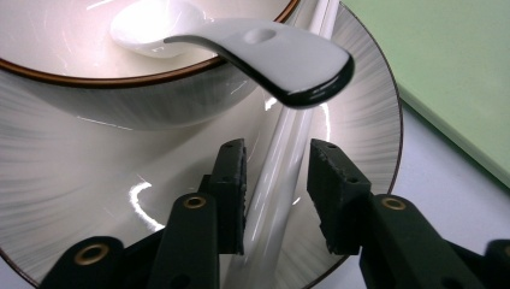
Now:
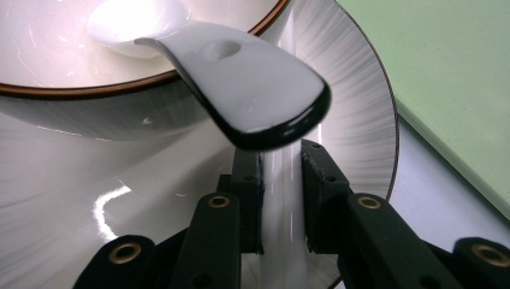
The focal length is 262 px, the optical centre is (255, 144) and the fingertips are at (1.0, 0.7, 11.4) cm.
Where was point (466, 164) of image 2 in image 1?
[465, 138]
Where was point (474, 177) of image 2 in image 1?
[474, 150]
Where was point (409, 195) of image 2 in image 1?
[414, 170]
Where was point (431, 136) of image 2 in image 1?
[430, 115]
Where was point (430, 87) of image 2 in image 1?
[426, 70]
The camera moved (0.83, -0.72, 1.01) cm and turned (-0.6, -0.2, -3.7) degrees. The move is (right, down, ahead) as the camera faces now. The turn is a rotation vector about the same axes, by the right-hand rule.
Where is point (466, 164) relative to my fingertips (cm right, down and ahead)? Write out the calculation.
In image 1: (465, 138)
Lens distortion: small
Without the rotation = (465, 138) rotated by (0.6, 0.2, 3.7) degrees = (467, 149)
Disparity in y = 149 − 164 = -15 px
Pixels from centre = 149 − 144 = 5 px
Depth = (focal length × move down − pixels from centre × move ahead) / disparity = (262 × (-0.72) − 5 × 1.01) / (-15) = (-188.64 − 5.05) / (-15) = -193.69 / (-15) = 12.9 cm
Right of the camera = (x − centre x) × depth / focal length = (466 − 255) × 12.9 / 262 = 10.4 cm
Down from the camera = (y − centre y) × depth / focal length = (164 − 144) × 12.9 / 262 = 1.0 cm
From the fingertips = (right, down, depth) − fingertips = (10.4, 1.0, 12.9) − (1.0, 0.7, 11.4) = (9.4, 0.3, 1.5) cm
Between the fingers? no
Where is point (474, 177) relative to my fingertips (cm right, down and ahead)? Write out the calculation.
In image 1: (474, 150)
Lens distortion: small
Without the rotation = (474, 150) rotated by (0.6, 0.2, 3.7) degrees = (475, 161)
Disparity in y = 161 − 177 = -16 px
Pixels from centre = 161 − 144 = 17 px
Depth = (focal length × move down − pixels from centre × move ahead) / disparity = (262 × (-0.72) − 17 × 1.01) / (-16) = (-188.64 − 17.17) / (-16) = -205.81 / (-16) = 12.9 cm
Right of the camera = (x − centre x) × depth / focal length = (474 − 255) × 12.9 / 262 = 10.8 cm
Down from the camera = (y − centre y) × depth / focal length = (177 − 144) × 12.9 / 262 = 1.6 cm
From the fingertips = (right, down, depth) − fingertips = (10.8, 1.6, 12.9) − (1.0, 0.7, 11.4) = (9.8, 0.9, 1.5) cm
Between the fingers? no
